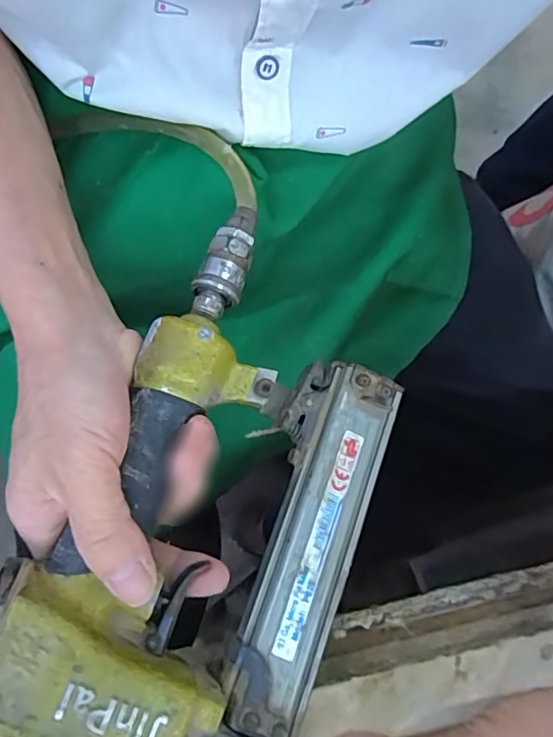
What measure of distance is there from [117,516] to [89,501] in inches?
0.49

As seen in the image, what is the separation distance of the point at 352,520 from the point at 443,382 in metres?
0.226

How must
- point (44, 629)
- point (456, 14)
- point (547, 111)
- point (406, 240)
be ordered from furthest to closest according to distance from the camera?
point (547, 111) > point (406, 240) > point (456, 14) > point (44, 629)

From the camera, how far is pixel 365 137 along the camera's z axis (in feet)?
0.996

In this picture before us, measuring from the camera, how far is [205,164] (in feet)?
0.968

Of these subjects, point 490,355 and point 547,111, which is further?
point 547,111

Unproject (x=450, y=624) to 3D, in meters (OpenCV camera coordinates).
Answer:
(0.083, 0.125, 0.292)

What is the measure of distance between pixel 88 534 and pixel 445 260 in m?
0.298

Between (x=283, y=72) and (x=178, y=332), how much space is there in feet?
0.502

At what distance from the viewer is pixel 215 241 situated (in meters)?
0.254

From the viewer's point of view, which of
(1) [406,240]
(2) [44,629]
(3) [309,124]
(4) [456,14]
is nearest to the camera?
(2) [44,629]

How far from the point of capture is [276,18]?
227 millimetres

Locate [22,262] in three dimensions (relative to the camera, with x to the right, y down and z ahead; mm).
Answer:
(-111, -47, 218)

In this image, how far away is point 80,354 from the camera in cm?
20.4

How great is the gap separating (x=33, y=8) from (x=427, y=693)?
0.344 meters

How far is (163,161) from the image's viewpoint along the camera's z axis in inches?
11.78

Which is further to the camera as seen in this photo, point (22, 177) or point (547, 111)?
point (547, 111)

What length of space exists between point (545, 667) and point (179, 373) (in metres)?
0.211

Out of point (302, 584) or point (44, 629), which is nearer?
point (44, 629)

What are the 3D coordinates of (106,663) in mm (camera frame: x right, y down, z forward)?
(-63, 107, 197)

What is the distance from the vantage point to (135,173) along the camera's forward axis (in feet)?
0.990

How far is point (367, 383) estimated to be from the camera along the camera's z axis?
0.262 meters

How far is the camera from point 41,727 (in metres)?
0.185
